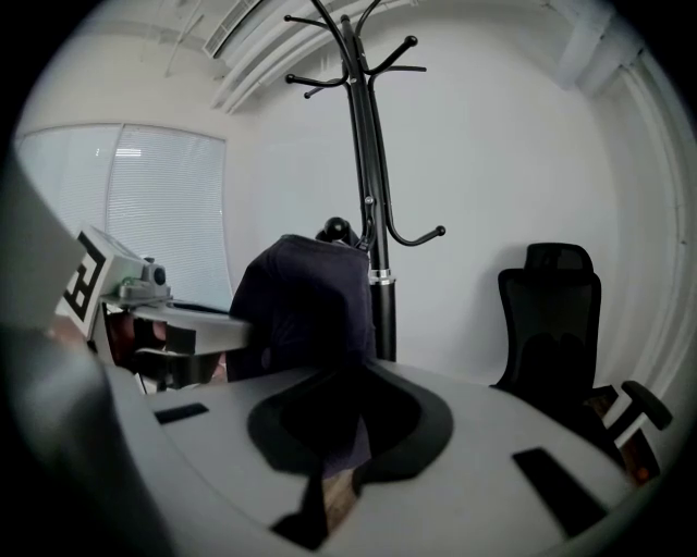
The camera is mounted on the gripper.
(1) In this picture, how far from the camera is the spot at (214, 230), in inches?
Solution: 49.1 inches
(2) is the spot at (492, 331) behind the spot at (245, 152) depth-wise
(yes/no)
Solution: No
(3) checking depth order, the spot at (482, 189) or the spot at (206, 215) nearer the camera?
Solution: The spot at (482, 189)
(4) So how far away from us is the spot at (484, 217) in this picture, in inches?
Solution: 24.8 inches
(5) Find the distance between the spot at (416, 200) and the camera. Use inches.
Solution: 30.2 inches
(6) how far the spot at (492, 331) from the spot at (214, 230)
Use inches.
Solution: 87.6 inches
